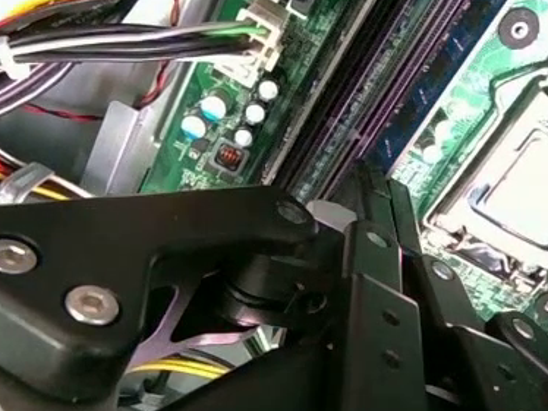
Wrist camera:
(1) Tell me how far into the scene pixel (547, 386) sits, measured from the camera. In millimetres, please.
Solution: 100mm
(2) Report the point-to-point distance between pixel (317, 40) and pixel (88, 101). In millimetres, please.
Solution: 89mm
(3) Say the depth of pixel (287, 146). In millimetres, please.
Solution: 175mm
